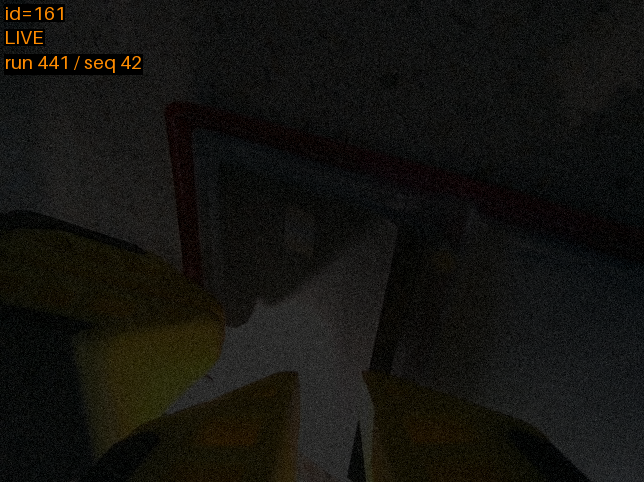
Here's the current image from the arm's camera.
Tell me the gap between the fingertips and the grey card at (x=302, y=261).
3.2 cm
